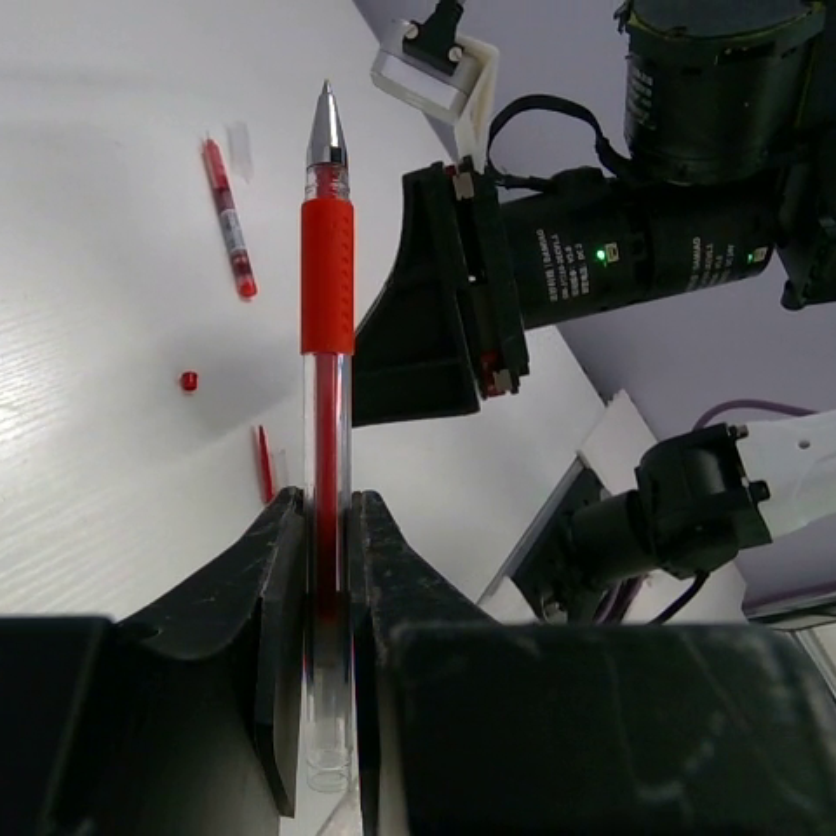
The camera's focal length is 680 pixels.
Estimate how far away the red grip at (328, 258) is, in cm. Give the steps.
Real size ≈ 2.9 cm
Endpoints: (328, 199), (328, 352)
Apparent size = 352 - 199 = 153 px
Depth = focal length · real size / apparent size = 680 · 2.9 / 153 = 12.9 cm
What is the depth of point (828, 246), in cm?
24.2
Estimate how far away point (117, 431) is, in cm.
30.8
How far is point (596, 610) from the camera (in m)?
0.534
